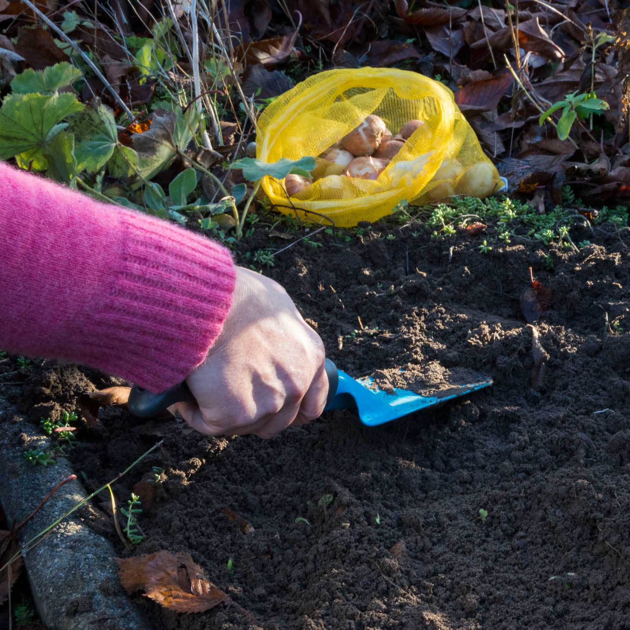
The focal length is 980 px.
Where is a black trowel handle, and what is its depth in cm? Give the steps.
Location: (183, 394)
Endpoints: (126, 404), (338, 379)
Size in the image = sqrt((338 - 126)^2 + (404 - 379)^2) = 213 px
Real size: about 13.2 cm
Depth = focal length * real size / size in the image = 980 * 13.2 / 213 = 60.7 cm
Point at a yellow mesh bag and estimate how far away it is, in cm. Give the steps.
Location: (343, 113)
Endpoints: (256, 134), (483, 153)
Size in the image = sqrt((483 - 256)^2 + (153 - 134)^2) = 228 px
Real size: about 24.3 cm
Depth = focal length * real size / size in the image = 980 * 24.3 / 228 = 104.4 cm
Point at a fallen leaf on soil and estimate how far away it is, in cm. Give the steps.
Location: (170, 581)
Endpoints: (116, 560), (228, 600)
Size in the image = sqrt((228 - 116)^2 + (600 - 560)^2) = 119 px
Real size: about 7.6 cm
Depth = focal length * real size / size in the image = 980 * 7.6 / 119 = 62.6 cm
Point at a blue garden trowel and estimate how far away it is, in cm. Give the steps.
Location: (336, 399)
Endpoints: (127, 401), (490, 383)
Size in the image = sqrt((490 - 127)^2 + (401 - 383)^2) = 363 px
Real size: about 27.1 cm
Depth = focal length * real size / size in the image = 980 * 27.1 / 363 = 73.2 cm
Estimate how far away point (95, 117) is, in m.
0.910
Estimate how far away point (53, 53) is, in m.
1.130
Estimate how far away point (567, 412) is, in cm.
74.3
